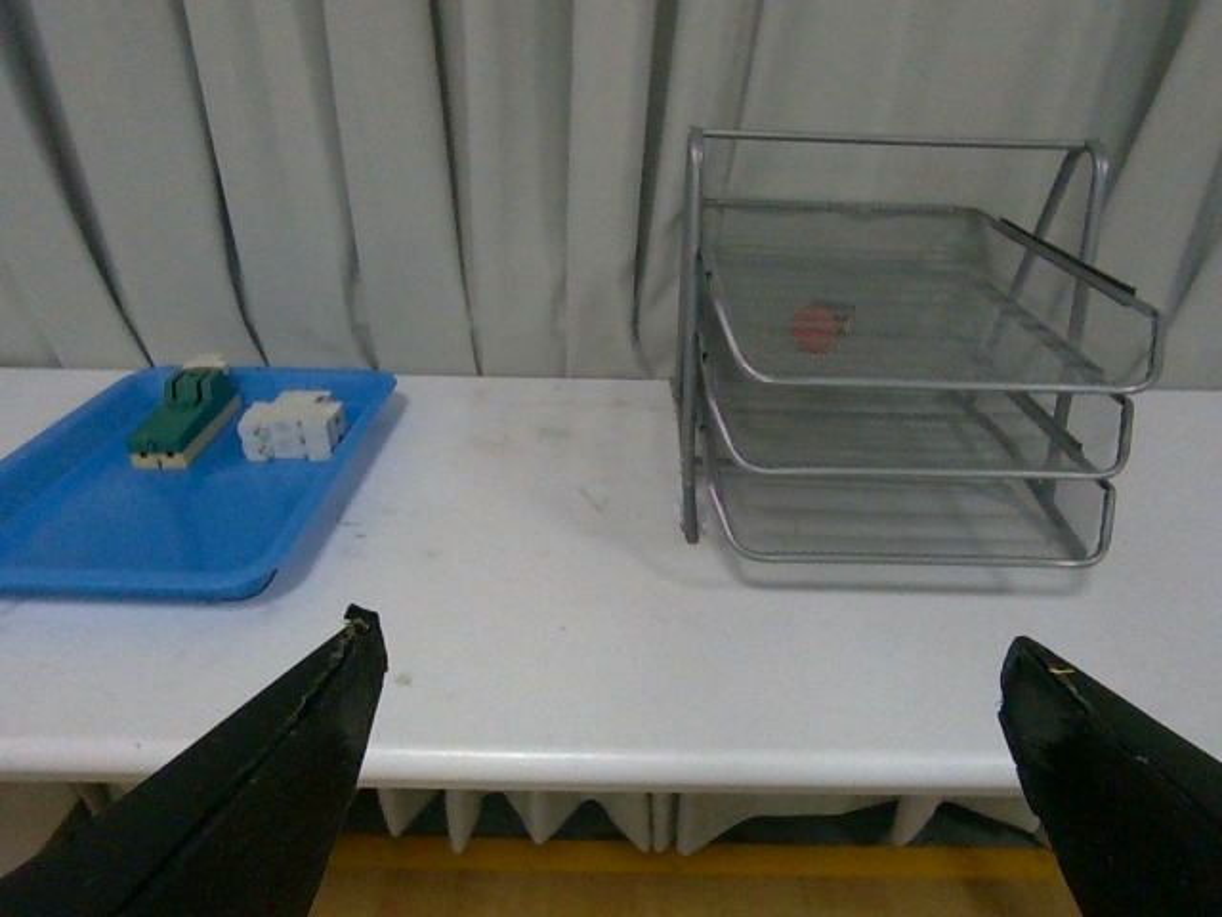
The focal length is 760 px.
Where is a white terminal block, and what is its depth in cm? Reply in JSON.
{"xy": [289, 425], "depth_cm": 61.8}
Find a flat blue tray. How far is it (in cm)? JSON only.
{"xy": [117, 526], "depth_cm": 56.0}
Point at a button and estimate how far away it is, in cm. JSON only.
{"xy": [816, 329], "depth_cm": 66.7}
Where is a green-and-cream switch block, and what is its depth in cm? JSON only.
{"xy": [182, 413], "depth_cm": 64.0}
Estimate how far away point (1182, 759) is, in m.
0.076
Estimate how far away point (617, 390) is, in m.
0.764
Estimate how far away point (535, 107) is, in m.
0.634
